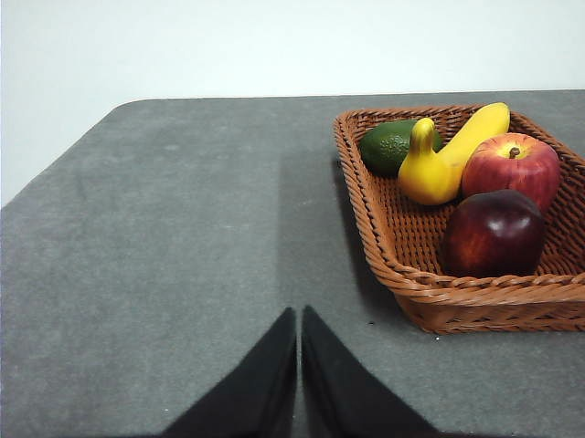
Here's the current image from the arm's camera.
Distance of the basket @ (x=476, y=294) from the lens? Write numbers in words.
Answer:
Twenty-one centimetres.
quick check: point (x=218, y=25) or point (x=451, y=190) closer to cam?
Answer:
Point (x=451, y=190).
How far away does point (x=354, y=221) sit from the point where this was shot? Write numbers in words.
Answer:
Thirty-eight centimetres.
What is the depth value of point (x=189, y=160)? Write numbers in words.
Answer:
Fifty centimetres.
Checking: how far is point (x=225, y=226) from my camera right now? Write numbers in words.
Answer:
Thirty-eight centimetres.
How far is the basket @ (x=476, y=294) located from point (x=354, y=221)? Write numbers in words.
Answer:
Eighteen centimetres.
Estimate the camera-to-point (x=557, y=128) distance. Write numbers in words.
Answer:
Fifty-seven centimetres.
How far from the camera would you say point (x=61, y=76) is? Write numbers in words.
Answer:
Sixty-nine centimetres.
